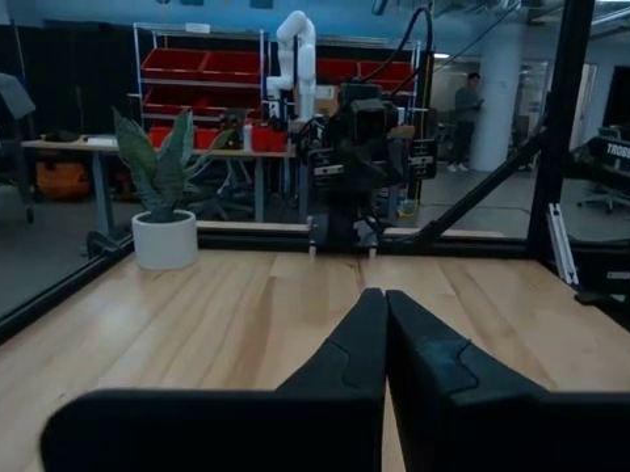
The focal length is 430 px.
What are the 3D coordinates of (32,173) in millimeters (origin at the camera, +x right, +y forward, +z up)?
(-2712, 4331, 600)

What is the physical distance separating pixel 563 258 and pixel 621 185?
0.207 meters

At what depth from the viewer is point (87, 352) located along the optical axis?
0.457 meters

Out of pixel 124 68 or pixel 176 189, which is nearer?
pixel 176 189

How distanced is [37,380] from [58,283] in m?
0.202

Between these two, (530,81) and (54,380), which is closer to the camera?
(54,380)

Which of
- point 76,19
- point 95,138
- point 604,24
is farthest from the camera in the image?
point 604,24

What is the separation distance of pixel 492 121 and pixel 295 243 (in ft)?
16.785

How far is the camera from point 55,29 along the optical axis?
12.761 feet

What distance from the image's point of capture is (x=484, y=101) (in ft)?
16.765

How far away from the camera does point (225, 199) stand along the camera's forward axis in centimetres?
375.6

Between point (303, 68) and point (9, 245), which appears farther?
point (9, 245)

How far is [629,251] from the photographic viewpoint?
747 millimetres

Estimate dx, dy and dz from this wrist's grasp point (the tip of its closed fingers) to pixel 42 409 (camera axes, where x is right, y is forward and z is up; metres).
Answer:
(-0.247, 0.266, -0.126)

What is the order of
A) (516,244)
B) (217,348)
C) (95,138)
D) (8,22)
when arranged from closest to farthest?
1. (217,348)
2. (516,244)
3. (95,138)
4. (8,22)

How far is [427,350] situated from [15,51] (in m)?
4.793

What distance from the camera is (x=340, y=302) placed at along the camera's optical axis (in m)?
0.578

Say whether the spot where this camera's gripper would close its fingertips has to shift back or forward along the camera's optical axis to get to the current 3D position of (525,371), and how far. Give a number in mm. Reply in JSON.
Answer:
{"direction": "forward", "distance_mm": 315}

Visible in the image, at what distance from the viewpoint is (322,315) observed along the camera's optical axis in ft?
1.770

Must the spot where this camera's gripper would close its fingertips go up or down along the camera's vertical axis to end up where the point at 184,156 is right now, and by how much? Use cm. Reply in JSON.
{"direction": "up", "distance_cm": 14.3}

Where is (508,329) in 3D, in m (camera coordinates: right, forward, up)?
(0.241, 0.508, -0.117)

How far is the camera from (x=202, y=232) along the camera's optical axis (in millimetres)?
817

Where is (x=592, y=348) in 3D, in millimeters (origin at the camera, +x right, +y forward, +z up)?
(324, 464, -131)

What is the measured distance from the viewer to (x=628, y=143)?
719 mm

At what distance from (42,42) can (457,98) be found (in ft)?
14.045

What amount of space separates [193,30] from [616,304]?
436.1 centimetres

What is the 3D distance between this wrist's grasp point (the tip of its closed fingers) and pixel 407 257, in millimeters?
661
